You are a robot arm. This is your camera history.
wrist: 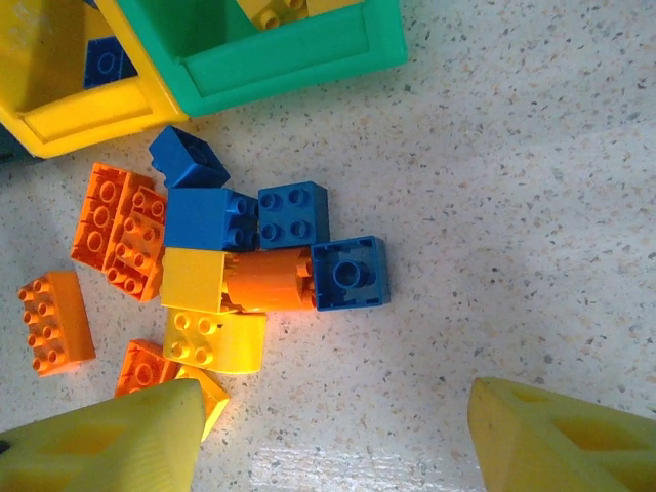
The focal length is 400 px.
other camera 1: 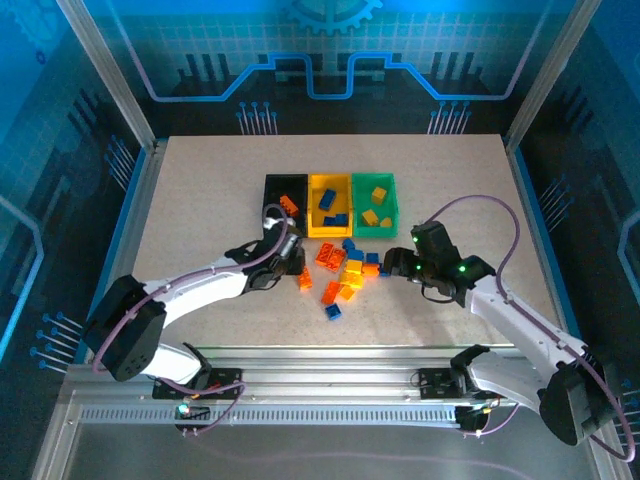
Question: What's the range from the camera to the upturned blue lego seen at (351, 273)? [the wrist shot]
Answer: 0.189 m

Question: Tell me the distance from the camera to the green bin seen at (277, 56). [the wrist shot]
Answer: 0.187 m

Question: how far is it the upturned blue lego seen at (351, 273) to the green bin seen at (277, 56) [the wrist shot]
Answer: 0.107 m

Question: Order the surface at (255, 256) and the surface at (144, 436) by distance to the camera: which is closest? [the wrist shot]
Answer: The surface at (144, 436)

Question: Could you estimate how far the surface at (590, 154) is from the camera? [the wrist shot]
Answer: 0.172 m

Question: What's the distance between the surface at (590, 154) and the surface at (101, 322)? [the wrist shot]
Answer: 0.299 m

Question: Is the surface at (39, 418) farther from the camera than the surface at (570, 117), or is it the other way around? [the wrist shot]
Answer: The surface at (39, 418)

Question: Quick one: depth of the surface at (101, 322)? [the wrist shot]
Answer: 0.270 m

